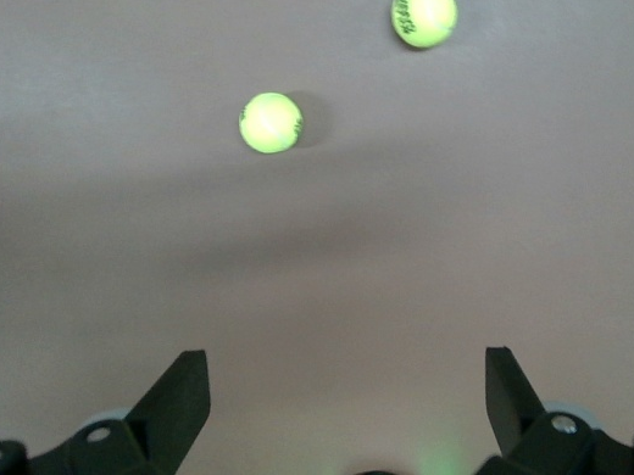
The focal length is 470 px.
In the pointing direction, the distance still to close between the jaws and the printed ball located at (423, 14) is 34.5 cm.
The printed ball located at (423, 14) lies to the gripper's right.
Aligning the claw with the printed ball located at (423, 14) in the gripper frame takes 6.0 cm right and 19.7 cm up.
